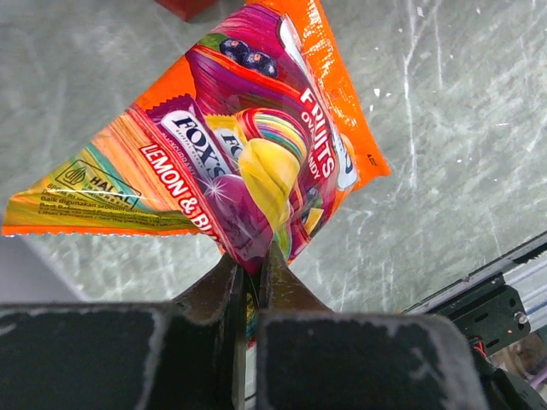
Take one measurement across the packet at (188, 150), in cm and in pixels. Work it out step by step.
Physical size ≈ 7.5 cm
Edges: (142, 95), (268, 246)
Size in the image = √((268 − 142)² + (246 − 95)²) = 197 px
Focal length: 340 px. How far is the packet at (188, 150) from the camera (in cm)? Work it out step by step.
Distance = focal length × physical size ÷ size in the image = 340 × 7.5 ÷ 197 = 12.9 cm
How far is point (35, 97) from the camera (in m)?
0.249
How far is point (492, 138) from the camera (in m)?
0.299
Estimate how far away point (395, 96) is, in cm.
27.8
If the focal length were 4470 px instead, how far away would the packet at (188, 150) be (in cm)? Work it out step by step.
Distance = focal length × physical size ÷ size in the image = 4470 × 7.5 ÷ 197 = 170.2 cm
